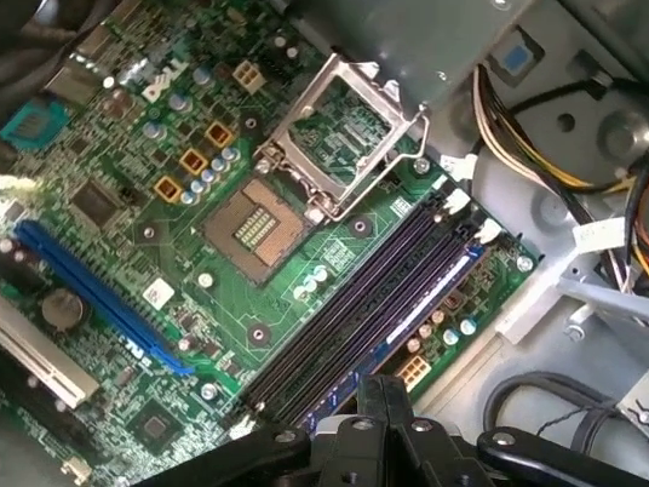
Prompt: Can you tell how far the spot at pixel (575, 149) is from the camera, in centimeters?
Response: 24.4 cm.

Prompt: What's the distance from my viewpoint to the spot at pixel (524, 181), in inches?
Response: 9.7 in.

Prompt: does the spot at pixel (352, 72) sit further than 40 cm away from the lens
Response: No.

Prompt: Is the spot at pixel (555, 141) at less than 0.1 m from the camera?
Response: No.

